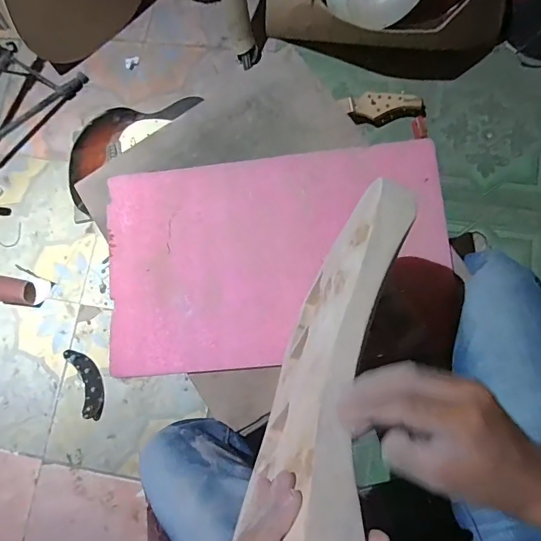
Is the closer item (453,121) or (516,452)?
(516,452)

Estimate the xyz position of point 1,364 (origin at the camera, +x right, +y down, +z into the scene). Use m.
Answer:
(-0.714, 0.256, 1.112)

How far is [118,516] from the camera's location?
971 mm

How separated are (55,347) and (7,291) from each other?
20.1cm

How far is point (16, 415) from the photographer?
1.075m

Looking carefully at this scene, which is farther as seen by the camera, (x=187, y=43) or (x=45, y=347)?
(x=187, y=43)

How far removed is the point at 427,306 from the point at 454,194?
621 millimetres

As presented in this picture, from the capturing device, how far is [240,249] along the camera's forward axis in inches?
26.83

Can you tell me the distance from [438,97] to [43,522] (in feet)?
4.816

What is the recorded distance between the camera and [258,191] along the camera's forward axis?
684 mm

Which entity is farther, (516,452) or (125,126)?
(125,126)

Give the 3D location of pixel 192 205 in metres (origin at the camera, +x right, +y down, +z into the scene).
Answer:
(-0.126, -0.101, 0.696)

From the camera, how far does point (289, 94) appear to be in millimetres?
726

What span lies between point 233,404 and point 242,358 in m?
0.072

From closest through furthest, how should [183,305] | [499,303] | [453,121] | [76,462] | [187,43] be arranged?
[499,303], [183,305], [76,462], [453,121], [187,43]

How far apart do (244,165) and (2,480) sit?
98.1cm

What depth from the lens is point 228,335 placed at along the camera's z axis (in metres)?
0.661

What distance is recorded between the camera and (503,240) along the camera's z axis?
3.450 ft

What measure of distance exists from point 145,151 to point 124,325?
1.032ft

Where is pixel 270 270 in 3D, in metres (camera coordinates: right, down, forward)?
(0.001, 0.004, 0.675)

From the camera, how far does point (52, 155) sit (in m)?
1.215

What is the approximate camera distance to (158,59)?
1.291 m

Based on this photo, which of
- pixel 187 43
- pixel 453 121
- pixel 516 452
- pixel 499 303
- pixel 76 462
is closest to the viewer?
pixel 516 452
